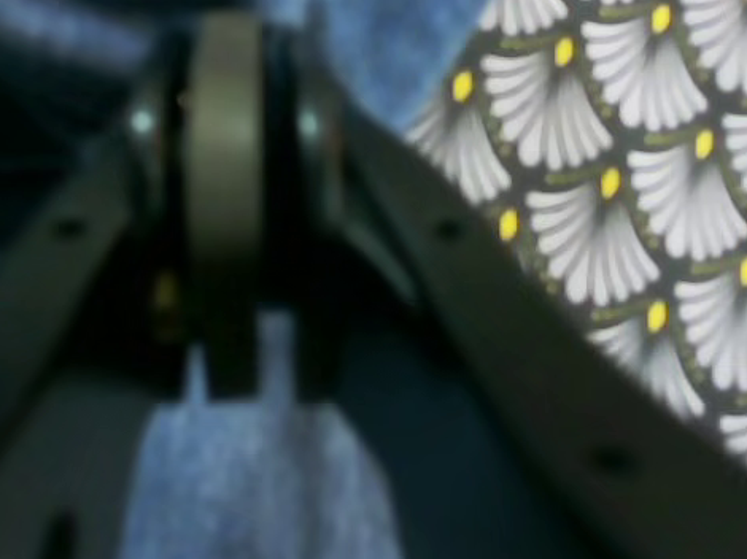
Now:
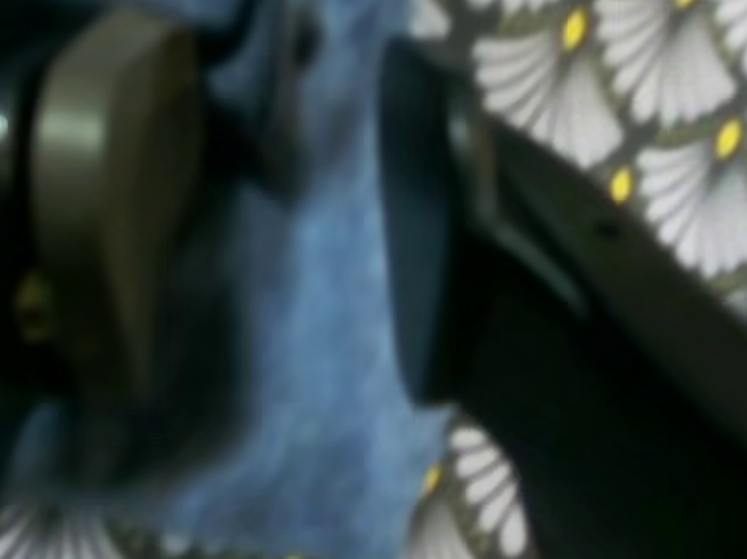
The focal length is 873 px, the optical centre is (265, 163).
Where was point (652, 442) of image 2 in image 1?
on the gripper
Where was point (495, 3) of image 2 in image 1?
hidden
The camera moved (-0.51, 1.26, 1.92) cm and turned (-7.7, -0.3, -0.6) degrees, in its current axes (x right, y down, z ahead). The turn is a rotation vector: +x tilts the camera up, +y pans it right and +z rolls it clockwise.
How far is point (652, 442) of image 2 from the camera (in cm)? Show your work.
In image 1: it moves with the camera, so can't triangulate
Estimated depth: about 6.5 cm
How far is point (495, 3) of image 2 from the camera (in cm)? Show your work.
In image 1: hidden, so can't triangulate
Estimated depth: about 14.6 cm
